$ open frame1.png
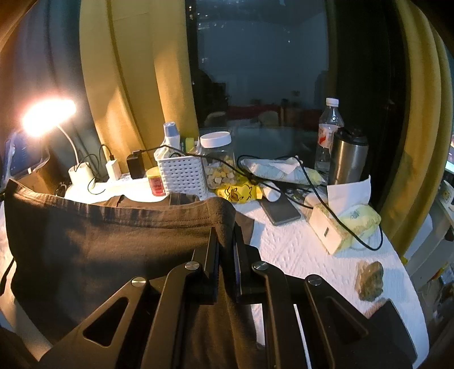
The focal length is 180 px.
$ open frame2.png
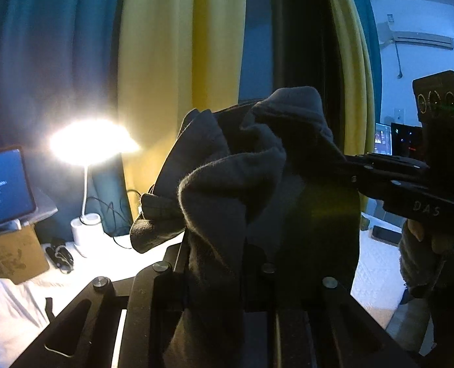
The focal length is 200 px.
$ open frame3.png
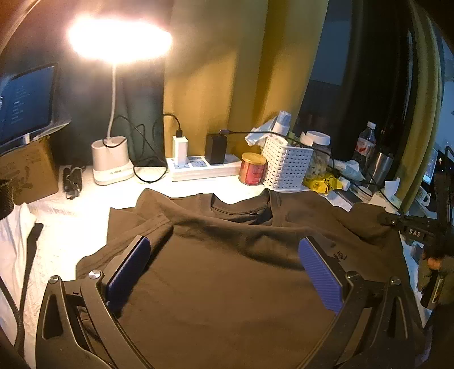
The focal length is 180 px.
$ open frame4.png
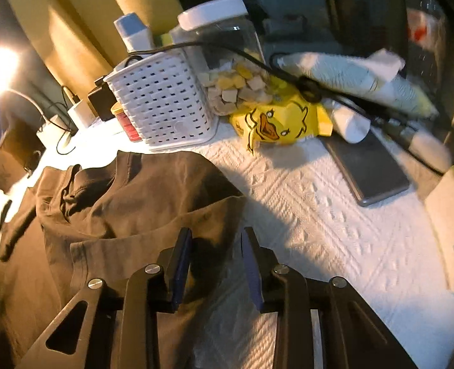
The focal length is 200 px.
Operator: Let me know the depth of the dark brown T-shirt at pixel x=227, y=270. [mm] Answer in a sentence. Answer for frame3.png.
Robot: The estimated depth of the dark brown T-shirt at pixel x=227, y=270 from the camera is 213 mm.
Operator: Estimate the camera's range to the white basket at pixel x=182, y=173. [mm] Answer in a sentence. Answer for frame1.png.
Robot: The depth at the white basket at pixel x=182, y=173 is 366 mm.
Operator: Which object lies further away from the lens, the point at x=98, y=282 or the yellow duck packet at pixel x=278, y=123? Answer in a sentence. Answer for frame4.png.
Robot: Between the point at x=98, y=282 and the yellow duck packet at pixel x=278, y=123, the one lying at greater depth is the yellow duck packet at pixel x=278, y=123.
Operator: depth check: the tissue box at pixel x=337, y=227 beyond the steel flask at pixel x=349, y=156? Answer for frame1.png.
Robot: No
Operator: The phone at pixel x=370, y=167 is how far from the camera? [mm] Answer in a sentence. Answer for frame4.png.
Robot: The depth at the phone at pixel x=370, y=167 is 137 mm.
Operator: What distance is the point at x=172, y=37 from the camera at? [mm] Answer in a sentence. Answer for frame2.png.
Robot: The distance between the lens and the point at x=172, y=37 is 356 mm.
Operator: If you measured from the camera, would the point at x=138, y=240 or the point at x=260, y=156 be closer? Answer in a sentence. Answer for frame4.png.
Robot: Of the point at x=138, y=240 and the point at x=260, y=156, the one in front from the camera's view is the point at x=138, y=240.
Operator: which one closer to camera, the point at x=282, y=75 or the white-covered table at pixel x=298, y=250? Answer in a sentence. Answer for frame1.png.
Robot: Between the white-covered table at pixel x=298, y=250 and the point at x=282, y=75, the nearer to the camera turns out to be the white-covered table at pixel x=298, y=250.
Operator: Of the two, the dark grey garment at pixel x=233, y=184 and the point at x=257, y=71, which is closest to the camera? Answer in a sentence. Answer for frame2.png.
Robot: In the comparison between the dark grey garment at pixel x=233, y=184 and the point at x=257, y=71, the closer to the camera is the dark grey garment at pixel x=233, y=184.
